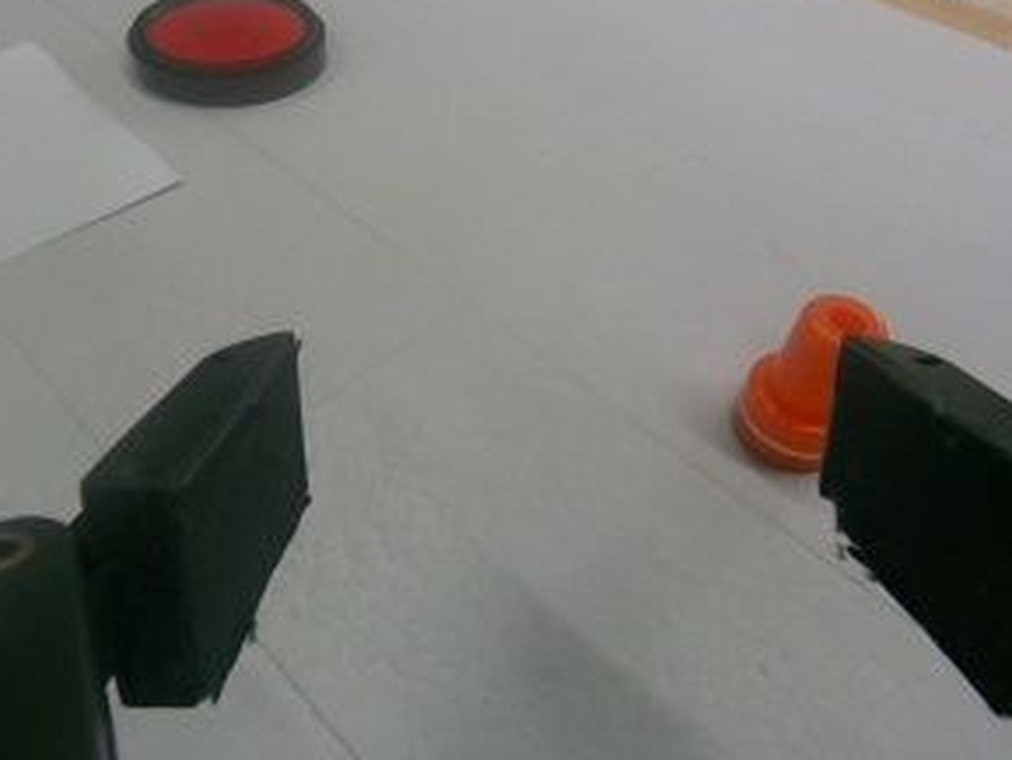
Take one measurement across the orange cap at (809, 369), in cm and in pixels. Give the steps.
Actual size ≈ 3.9 cm
Endpoints: (764, 460), (844, 300)
Size in the image = √((844 − 764)² + (460 − 300)²) = 179 px
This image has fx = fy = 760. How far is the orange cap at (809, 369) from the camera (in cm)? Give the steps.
Depth = focal length × actual size / size in the image = 760 × 3.9 / 179 = 16.6 cm
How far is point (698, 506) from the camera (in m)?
0.165
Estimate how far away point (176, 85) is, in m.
0.258
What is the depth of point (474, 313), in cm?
20.0
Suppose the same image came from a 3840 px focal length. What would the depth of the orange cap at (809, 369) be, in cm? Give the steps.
Depth = focal length × actual size / size in the image = 3840 × 3.9 / 179 = 83.7 cm
